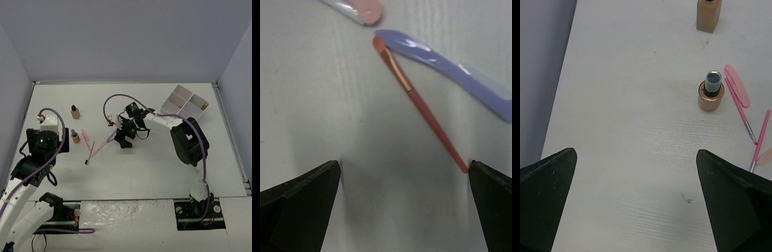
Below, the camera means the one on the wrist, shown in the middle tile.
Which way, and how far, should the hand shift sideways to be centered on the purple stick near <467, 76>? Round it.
My estimate is 4 centimeters to the right.
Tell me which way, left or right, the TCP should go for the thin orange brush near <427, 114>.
My answer: right.
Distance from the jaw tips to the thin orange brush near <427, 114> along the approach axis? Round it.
Roughly 2 centimeters.
